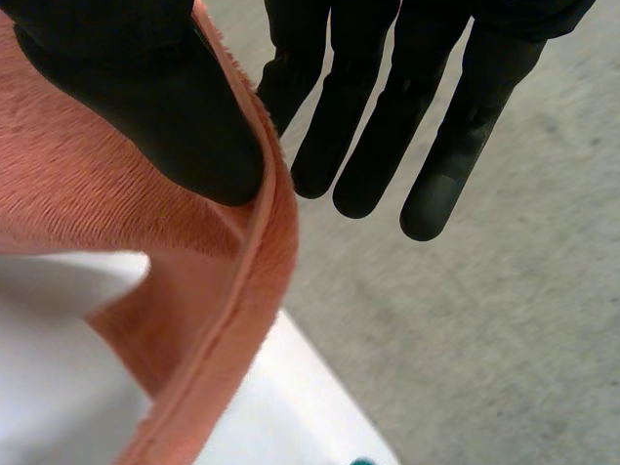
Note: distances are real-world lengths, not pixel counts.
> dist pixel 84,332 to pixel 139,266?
14.4 cm
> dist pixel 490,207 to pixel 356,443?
45.8 cm
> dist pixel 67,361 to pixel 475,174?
62.2 cm
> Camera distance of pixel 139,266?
53.7 cm
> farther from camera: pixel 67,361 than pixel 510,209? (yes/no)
No
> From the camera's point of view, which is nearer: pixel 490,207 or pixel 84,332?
Pixel 84,332
